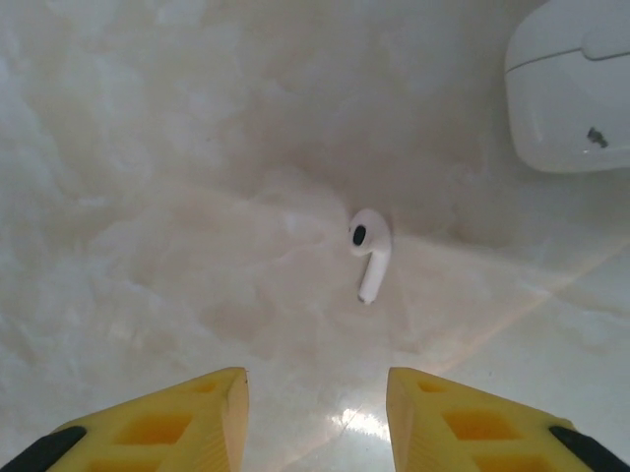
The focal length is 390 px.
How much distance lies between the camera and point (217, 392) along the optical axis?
0.076m

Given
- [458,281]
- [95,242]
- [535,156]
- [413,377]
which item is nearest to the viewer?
[413,377]

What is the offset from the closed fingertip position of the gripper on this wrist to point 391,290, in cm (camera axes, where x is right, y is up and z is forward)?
(2.6, 1.8, 4.2)

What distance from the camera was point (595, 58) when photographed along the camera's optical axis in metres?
0.091

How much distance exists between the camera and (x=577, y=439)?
0.196 feet

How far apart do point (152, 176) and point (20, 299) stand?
3.81 inches

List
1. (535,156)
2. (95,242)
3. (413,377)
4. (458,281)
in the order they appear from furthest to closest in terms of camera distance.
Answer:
(95,242) > (458,281) > (535,156) > (413,377)

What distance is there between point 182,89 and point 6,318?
0.144 metres

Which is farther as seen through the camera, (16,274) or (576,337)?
(16,274)

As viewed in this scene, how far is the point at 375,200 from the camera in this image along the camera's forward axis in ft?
0.433

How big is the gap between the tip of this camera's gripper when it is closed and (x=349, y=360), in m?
0.053

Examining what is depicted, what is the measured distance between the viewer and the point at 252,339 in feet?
0.502

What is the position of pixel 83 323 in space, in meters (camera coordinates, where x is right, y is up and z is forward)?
(-0.105, -0.038, 0.174)

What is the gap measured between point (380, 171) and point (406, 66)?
34 mm

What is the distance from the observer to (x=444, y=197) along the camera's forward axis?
12.6 cm

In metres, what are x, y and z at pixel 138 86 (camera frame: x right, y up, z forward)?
(-0.068, 0.059, 0.147)

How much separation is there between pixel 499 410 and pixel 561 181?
3.15 inches

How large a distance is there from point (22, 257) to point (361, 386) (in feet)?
0.535

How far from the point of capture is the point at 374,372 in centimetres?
14.2

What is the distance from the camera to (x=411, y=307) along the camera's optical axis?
13.5cm

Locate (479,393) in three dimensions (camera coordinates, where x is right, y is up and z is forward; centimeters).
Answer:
(3.2, -3.0, 7.5)

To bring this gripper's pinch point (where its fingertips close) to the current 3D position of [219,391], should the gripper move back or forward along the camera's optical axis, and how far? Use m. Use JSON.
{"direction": "back", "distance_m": 0.017}

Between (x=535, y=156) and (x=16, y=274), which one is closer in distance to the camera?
(x=535, y=156)

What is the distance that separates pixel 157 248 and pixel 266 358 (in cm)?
6.2

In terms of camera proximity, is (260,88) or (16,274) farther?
(16,274)

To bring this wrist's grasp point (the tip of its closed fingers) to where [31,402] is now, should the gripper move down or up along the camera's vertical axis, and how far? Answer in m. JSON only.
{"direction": "down", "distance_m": 0.046}

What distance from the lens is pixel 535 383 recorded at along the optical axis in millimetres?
129
